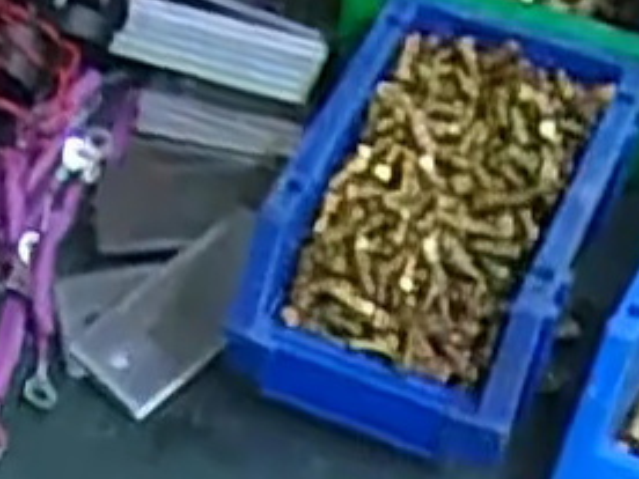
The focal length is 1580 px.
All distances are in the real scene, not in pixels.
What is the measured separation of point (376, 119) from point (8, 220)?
146mm

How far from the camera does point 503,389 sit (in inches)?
20.00

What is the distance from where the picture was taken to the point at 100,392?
0.557 metres

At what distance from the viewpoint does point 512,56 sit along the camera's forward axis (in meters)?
0.596

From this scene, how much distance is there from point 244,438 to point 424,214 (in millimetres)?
100

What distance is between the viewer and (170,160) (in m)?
0.624

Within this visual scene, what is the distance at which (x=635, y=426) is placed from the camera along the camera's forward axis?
20.99 inches

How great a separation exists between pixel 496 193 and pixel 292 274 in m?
0.082

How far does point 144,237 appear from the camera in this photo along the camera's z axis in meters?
0.595

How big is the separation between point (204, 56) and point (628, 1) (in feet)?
0.580

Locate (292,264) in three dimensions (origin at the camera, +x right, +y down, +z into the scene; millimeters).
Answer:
(-9, 9, 541)

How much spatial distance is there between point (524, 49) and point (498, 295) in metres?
0.110

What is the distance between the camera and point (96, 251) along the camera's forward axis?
1.954 ft

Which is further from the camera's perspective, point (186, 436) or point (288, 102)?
point (288, 102)

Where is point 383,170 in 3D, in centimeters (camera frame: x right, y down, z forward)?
(2.2, -2.5, 56.2)

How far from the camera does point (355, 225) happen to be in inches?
21.59

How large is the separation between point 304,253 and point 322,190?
0.074ft

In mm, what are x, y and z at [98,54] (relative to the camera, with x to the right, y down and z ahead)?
(-91, -76, 650)

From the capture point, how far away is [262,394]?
0.548 meters

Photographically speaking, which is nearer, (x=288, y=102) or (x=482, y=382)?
(x=482, y=382)
